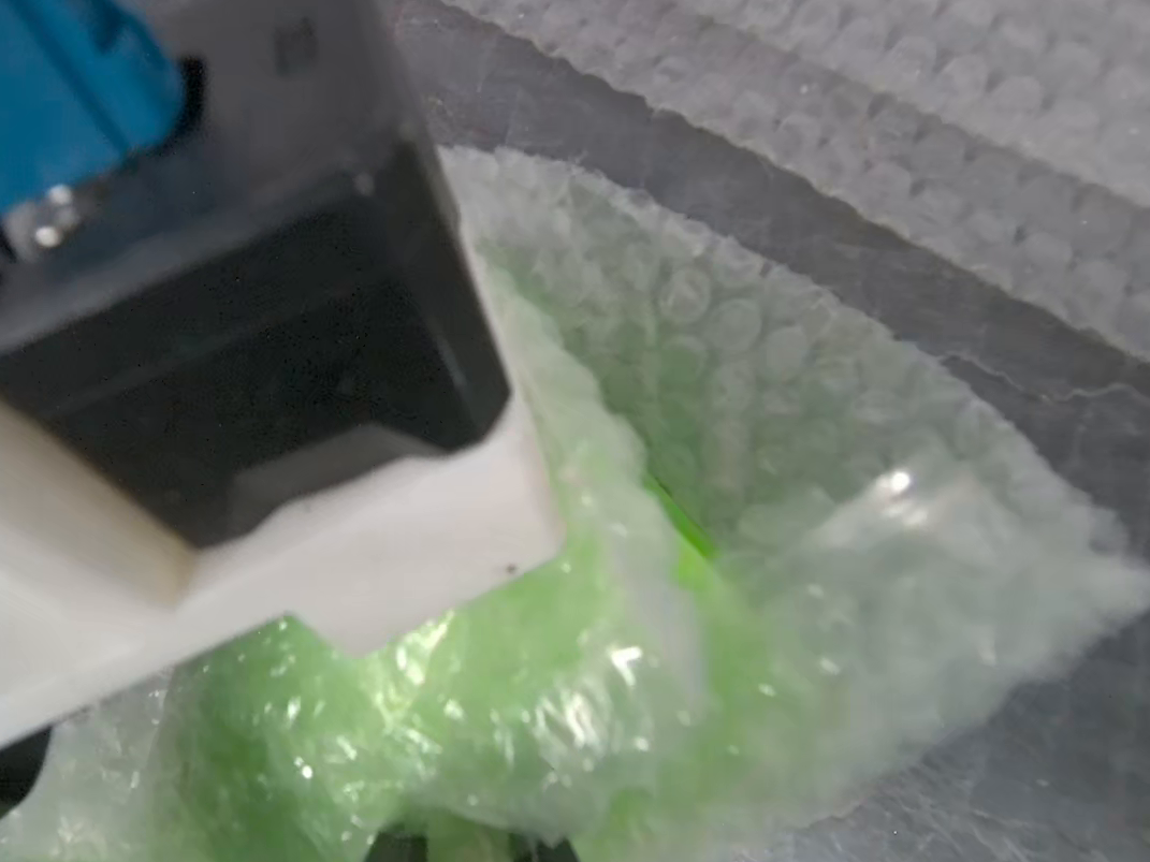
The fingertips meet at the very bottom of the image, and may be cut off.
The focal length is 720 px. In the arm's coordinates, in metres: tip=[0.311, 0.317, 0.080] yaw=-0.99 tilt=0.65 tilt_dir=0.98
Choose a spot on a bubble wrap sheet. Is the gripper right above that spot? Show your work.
Bubble wrap sheet: at (1123, 39)
Going straight down, the gripper lands at: (474, 853)
Gap right in the image ≈ 0.109 m
Gap up in the image ≈ 0.127 m
Image right, in the arm's axes = (cos(yaw), sin(yaw)) = (cos(-0.99), sin(-0.99)) = (0.549, -0.836)
Image up, in the arm's axes = (-sin(yaw), cos(yaw)) = (0.836, 0.549)
Move = gap right × image right + gap up × image up = 0.109 × (0.549, -0.836) + 0.127 × (0.836, 0.549) = (0.166, -0.021) m
Goal = tip + move = (0.311, 0.317) + (0.166, -0.021) = (0.477, 0.296) m
Distance to move = √(0.166² + (-0.021)²) = 0.167 m
Lined up (within 0.02 m)? 0.167 ≥ 0.02, so no
